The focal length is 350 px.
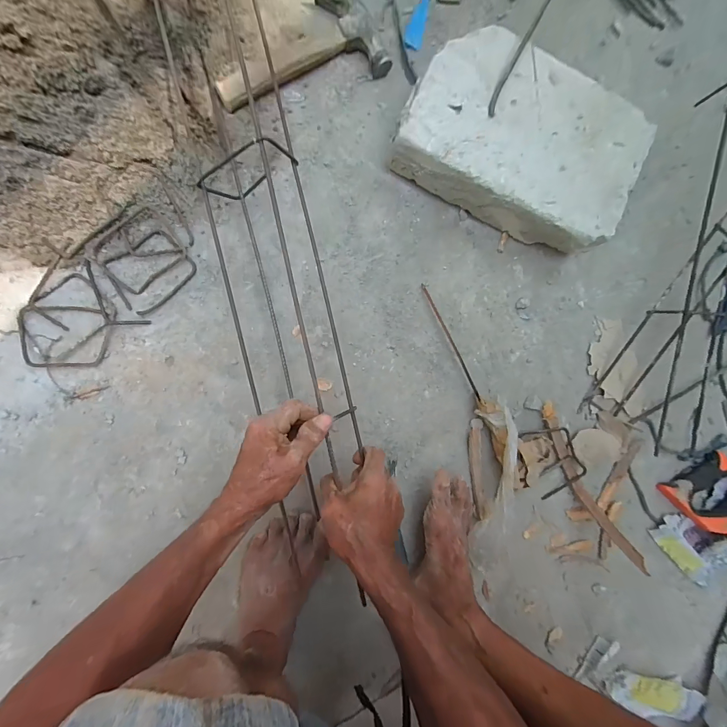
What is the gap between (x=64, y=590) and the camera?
43.9 centimetres

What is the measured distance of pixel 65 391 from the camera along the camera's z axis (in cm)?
44.0

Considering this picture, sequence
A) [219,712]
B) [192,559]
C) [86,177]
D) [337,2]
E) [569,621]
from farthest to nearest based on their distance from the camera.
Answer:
[569,621] → [337,2] → [86,177] → [192,559] → [219,712]

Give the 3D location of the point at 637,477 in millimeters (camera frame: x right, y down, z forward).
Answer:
(443, 184, 563)

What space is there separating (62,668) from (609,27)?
3.285ft

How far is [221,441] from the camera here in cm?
46.9

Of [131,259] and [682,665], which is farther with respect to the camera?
[682,665]

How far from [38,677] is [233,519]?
146 mm

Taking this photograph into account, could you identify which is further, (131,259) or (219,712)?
(131,259)

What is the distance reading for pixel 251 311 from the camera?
474 mm

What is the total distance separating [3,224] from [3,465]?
0.956 feet

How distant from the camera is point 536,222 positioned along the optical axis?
0.462 m

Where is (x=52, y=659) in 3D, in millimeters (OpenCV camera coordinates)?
(-216, 206, 242)

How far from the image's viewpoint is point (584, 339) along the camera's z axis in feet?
1.794

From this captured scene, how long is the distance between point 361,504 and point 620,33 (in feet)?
2.678

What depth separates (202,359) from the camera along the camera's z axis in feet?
1.530

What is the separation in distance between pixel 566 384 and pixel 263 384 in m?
0.458

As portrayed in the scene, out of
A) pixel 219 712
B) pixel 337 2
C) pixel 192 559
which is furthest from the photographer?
pixel 337 2

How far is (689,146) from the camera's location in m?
0.570

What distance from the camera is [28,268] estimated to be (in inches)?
17.04

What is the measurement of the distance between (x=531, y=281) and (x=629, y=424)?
262mm

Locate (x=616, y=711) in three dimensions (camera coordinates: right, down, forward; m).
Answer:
(0.234, 0.322, 0.322)

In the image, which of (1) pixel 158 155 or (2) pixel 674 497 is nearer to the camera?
(1) pixel 158 155
